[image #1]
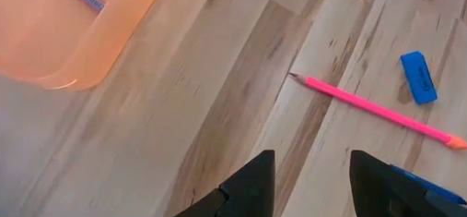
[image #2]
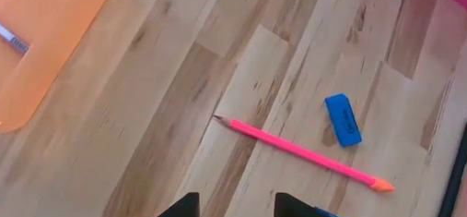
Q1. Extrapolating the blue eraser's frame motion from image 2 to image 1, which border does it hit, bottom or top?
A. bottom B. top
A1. B.

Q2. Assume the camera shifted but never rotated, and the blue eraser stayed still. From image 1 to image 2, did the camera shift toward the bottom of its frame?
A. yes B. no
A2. B.

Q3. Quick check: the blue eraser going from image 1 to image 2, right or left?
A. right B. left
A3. B.

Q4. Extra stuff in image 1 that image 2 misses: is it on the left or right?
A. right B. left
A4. B.

